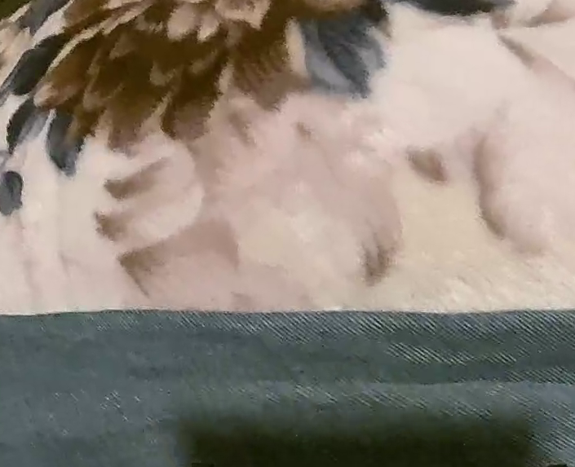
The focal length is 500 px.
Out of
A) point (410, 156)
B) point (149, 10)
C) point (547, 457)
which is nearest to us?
point (547, 457)

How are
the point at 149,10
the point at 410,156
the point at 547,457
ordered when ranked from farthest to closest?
the point at 149,10 → the point at 410,156 → the point at 547,457

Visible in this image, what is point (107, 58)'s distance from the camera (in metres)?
0.196

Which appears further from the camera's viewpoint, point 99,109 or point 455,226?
point 99,109

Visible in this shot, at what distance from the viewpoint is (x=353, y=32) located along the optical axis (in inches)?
6.15

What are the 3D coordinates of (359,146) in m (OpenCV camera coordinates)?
(0.020, -0.026, 0.143)

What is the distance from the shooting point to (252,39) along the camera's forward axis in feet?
0.553

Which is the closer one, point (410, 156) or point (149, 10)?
point (410, 156)

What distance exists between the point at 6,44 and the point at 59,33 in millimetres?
53

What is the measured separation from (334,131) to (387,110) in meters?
0.017

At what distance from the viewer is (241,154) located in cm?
15.5

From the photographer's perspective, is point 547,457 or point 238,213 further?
point 238,213

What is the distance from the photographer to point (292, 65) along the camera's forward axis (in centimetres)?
15.9

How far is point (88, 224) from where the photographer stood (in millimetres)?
171

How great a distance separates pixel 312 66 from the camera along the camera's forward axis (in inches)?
6.16

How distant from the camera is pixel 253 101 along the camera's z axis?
0.160 metres

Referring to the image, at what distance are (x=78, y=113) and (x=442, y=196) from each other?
5.81 inches

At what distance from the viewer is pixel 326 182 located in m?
0.143

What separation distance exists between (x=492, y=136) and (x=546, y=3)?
0.059 metres

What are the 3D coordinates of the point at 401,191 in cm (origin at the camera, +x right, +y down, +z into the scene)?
(3.1, -1.2, 13.6)

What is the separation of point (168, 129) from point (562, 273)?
13.2cm

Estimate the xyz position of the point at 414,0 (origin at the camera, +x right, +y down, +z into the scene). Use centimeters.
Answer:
(3.9, -8.1, 15.4)

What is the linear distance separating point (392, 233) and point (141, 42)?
0.133 m
